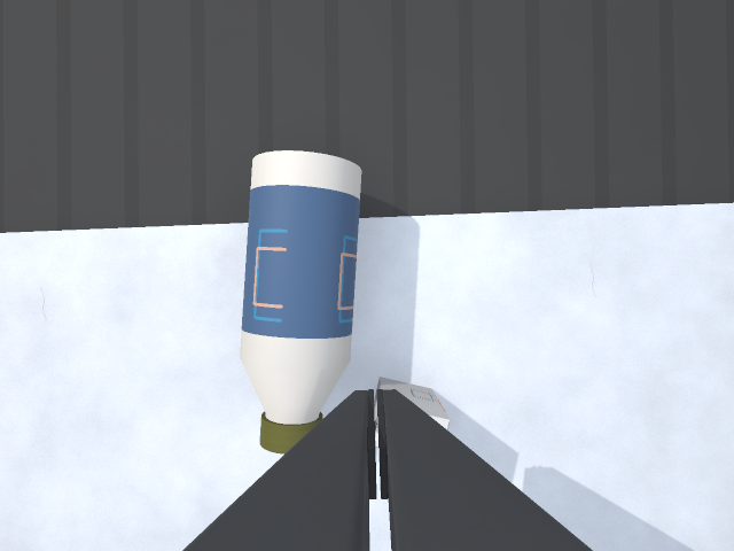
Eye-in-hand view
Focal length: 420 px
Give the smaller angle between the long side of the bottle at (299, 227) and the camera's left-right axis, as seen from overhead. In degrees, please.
86
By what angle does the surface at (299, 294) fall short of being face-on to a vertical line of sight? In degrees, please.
9
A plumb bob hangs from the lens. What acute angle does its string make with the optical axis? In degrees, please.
1
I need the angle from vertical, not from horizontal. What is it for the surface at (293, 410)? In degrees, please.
61
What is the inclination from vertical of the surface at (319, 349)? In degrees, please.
59
